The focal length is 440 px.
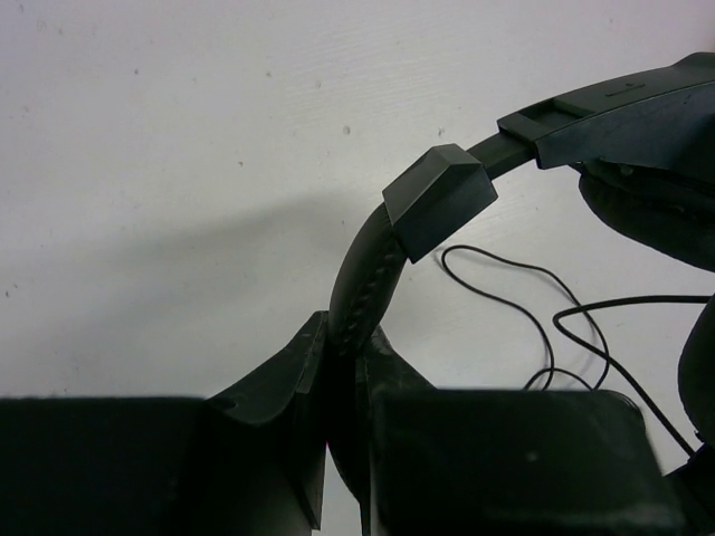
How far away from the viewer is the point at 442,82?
40.4 centimetres

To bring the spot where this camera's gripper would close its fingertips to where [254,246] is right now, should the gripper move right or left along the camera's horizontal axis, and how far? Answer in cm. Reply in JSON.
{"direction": "left", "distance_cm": 8.1}

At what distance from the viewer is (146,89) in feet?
1.163

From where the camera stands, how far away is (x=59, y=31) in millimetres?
341

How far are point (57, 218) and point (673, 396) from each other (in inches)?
24.73

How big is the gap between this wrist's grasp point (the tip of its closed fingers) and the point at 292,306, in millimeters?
241

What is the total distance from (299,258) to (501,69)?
0.263 metres

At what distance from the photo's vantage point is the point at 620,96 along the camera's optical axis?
0.317 ft

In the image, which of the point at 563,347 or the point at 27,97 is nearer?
the point at 27,97

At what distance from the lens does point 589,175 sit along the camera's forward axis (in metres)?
0.119

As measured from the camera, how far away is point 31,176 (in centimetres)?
34.0

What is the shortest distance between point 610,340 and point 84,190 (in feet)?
1.692

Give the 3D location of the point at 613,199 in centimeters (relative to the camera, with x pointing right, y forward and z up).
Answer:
(6.8, 11.3, 1.8)

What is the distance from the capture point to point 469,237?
41.6 cm

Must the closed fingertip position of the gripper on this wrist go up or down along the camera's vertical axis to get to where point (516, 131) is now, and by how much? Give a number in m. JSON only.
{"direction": "up", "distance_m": 0.048}

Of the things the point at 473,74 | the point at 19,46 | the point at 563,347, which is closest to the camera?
the point at 19,46

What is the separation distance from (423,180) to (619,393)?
0.485 metres

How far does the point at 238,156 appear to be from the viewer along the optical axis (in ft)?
1.216

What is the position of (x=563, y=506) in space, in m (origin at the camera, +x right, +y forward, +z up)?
(0.014, 0.029, -0.016)

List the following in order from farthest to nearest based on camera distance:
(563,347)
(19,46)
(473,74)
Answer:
(563,347)
(473,74)
(19,46)

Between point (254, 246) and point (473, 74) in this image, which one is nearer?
point (254, 246)

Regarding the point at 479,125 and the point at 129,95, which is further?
the point at 479,125

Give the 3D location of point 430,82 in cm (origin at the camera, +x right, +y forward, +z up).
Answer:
(7.0, 40.2, 17.2)

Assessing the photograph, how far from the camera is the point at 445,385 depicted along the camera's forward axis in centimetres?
41.7

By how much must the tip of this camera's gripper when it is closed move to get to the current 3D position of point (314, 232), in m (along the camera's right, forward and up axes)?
(-0.030, 0.237, 0.048)

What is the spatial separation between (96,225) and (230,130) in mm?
133

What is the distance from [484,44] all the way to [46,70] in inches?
14.77
